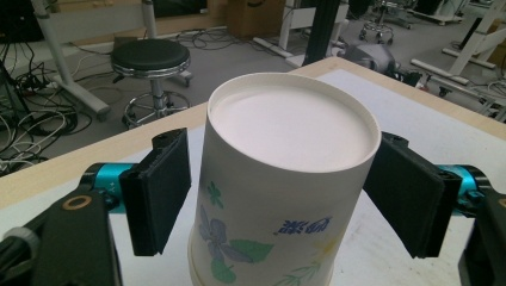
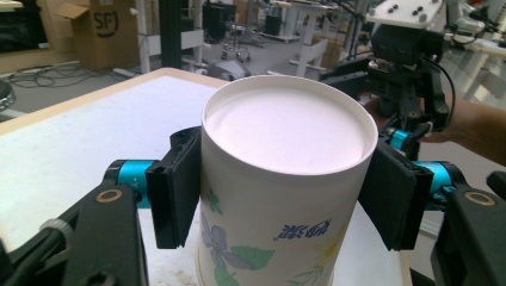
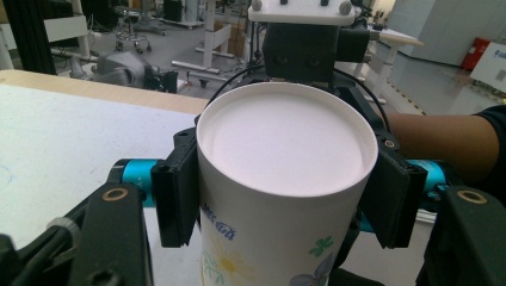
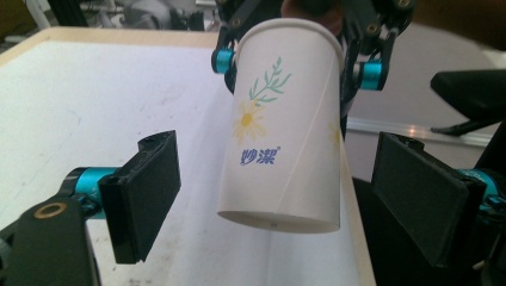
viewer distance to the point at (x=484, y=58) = 1.60 meters
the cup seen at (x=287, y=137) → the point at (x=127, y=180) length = 0.06 meters
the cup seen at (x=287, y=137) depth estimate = 0.10 meters
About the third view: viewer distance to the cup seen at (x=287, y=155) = 0.08 meters
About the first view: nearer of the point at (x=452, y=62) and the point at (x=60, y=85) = the point at (x=60, y=85)
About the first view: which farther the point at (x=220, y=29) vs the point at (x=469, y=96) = the point at (x=220, y=29)
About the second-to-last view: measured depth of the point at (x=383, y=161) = 0.08 meters
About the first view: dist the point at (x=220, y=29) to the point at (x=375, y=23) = 2.01 meters
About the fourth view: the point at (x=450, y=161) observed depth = 1.06 meters
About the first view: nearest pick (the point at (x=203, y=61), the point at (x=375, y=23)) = the point at (x=203, y=61)
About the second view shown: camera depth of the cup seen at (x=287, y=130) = 0.09 meters
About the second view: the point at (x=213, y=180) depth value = 0.08 meters
